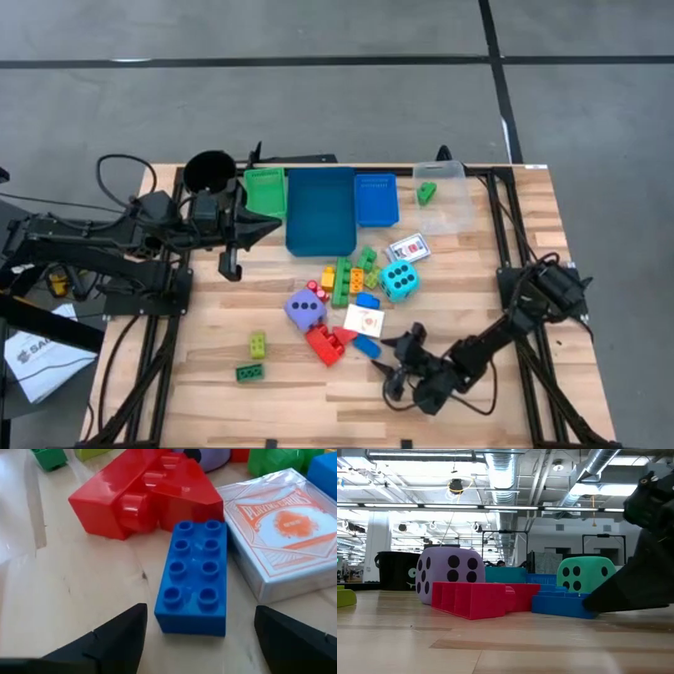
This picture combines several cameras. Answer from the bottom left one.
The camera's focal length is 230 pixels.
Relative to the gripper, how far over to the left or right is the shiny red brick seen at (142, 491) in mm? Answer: 39 to the left
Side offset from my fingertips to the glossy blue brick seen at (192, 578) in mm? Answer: 4 to the left
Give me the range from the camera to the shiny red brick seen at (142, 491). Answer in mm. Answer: 165
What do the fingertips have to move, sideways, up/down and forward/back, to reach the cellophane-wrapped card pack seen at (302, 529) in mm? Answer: 56 to the right, 36 up, 28 forward
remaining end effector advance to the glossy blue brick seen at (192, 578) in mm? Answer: 7
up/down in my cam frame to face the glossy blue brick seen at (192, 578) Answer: up
